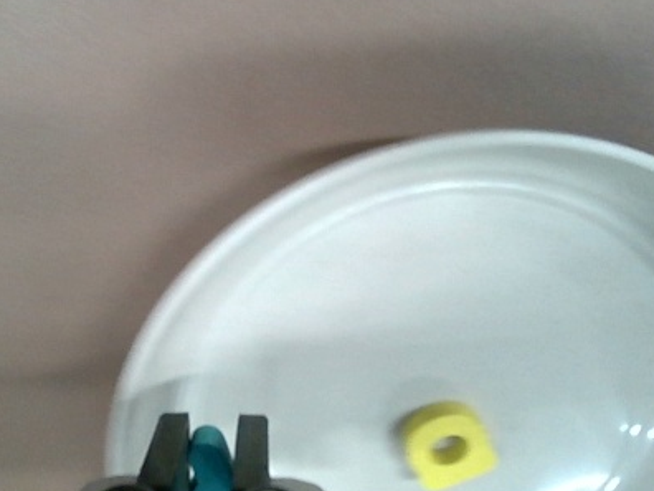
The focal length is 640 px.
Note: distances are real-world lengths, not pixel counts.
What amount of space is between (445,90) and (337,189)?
0.137ft

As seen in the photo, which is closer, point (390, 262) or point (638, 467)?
point (390, 262)

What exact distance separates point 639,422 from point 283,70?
15.4 centimetres

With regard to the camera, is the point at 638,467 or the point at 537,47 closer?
the point at 537,47

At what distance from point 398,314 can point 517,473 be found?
0.233 feet

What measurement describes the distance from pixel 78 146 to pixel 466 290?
11.6 centimetres

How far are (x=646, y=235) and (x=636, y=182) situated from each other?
0.019 metres

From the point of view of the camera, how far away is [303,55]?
6.51 inches

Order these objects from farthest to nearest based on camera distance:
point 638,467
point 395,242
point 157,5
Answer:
point 638,467, point 395,242, point 157,5

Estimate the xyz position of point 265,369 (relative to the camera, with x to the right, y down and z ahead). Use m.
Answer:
(-0.019, 0.037, 0.190)

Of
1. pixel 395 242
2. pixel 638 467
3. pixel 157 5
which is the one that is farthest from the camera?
pixel 638 467

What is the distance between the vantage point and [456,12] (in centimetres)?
16.7

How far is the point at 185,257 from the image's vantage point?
0.593 ft

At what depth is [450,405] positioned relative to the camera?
0.662ft

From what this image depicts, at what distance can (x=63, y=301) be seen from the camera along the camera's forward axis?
0.596ft

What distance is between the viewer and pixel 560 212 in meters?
0.178

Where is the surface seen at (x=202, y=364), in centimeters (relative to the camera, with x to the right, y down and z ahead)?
(-3.6, 3.4, 18.2)

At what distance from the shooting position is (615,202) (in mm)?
174

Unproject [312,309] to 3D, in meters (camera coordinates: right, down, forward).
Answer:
(-0.004, 0.018, 0.186)

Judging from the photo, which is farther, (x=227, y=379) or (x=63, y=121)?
(x=227, y=379)

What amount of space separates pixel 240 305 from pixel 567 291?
0.094 meters

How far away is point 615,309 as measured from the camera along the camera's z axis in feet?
0.638

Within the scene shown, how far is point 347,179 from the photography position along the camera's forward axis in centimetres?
15.7
